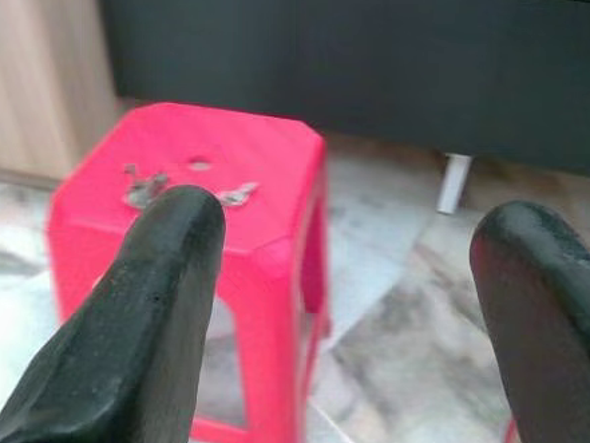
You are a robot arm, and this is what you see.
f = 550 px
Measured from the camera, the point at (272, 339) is 602 millimetres away.
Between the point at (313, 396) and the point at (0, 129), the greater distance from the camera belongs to the point at (0, 129).
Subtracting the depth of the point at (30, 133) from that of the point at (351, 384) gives -176 millimetres.
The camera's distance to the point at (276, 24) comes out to 1012 millimetres.
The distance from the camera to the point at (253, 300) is 567 millimetres.
